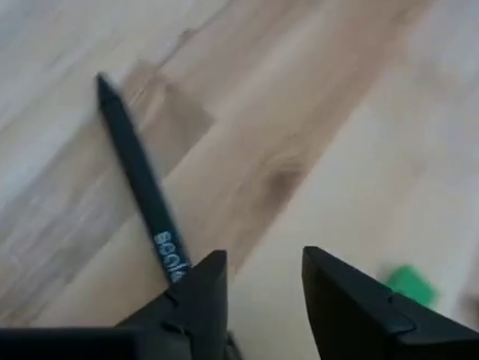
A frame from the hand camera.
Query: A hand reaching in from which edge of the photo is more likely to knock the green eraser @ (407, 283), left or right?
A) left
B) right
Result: B)
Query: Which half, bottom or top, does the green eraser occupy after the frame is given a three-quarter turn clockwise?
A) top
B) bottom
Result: A)
